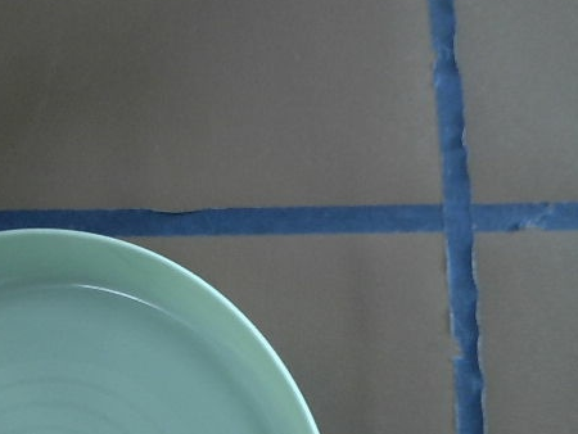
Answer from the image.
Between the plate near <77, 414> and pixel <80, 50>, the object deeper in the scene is pixel <80, 50>.
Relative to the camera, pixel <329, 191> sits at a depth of 21 centimeters.
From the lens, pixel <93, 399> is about 18 centimeters away.
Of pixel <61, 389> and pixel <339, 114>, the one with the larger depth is pixel <339, 114>.
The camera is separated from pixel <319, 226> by 20 centimeters.
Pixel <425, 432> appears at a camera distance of 18 centimeters.
